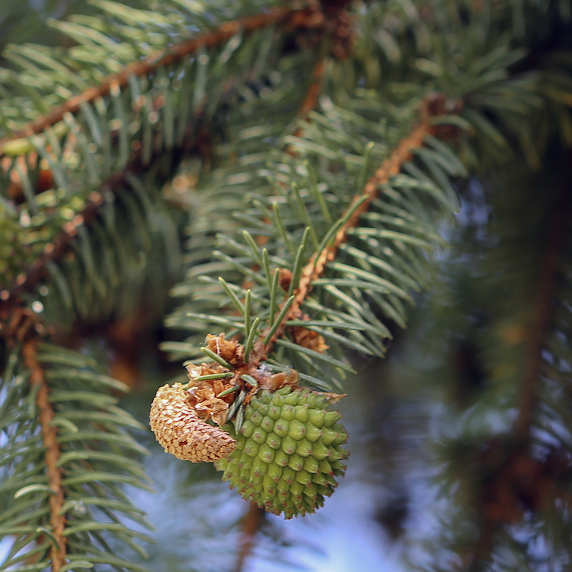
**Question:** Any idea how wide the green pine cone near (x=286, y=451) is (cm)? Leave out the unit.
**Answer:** 2.7

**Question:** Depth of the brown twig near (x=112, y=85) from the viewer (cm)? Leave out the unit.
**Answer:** 29.4

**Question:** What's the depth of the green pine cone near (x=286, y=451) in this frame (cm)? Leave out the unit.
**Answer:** 22.0

